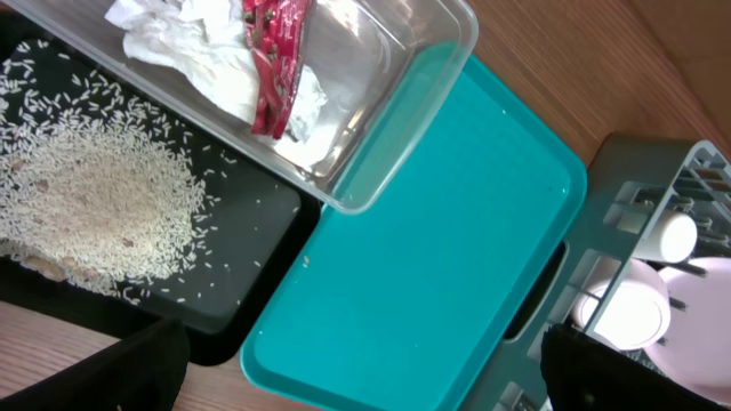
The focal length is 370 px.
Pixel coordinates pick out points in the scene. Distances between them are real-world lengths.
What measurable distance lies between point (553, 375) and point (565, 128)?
45.9 centimetres

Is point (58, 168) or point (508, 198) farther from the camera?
point (508, 198)

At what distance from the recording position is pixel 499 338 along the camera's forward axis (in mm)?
488

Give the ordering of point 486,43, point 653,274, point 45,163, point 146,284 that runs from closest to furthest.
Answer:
1. point 45,163
2. point 146,284
3. point 486,43
4. point 653,274

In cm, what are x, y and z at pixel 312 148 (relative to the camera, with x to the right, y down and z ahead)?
(-5.3, -5.6, 35.7)

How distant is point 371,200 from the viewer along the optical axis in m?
0.28

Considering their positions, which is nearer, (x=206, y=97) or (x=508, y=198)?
(x=206, y=97)

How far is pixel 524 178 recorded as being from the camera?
462 mm

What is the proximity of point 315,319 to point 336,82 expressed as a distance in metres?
0.25

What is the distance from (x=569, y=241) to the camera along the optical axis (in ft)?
1.57

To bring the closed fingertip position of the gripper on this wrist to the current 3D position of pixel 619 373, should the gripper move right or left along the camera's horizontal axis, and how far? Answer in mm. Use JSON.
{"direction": "right", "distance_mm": 48}

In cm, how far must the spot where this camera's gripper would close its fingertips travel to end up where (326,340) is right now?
34.1

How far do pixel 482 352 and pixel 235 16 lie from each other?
1.549ft

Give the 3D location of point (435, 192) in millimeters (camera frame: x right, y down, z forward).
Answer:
(77, -16, 422)

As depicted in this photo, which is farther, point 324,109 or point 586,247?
point 586,247

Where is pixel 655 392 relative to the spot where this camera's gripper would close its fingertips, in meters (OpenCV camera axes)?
(0.049, -0.003, -0.034)

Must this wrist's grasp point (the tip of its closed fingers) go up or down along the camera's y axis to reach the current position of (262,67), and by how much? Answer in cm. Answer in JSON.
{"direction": "up", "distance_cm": 14.0}

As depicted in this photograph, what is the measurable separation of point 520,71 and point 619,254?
9.48 inches

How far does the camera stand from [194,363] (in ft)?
1.15

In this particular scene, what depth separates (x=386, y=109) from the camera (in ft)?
1.20

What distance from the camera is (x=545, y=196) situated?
0.48 meters

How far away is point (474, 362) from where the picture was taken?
49.1 cm

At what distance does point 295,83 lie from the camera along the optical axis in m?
0.30

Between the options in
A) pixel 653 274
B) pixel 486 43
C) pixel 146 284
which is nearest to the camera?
pixel 146 284

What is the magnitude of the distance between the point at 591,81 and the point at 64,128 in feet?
1.86

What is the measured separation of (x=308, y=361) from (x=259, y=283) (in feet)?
0.36

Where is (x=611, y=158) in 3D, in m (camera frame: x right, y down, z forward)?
(0.319, -0.064, 0.481)
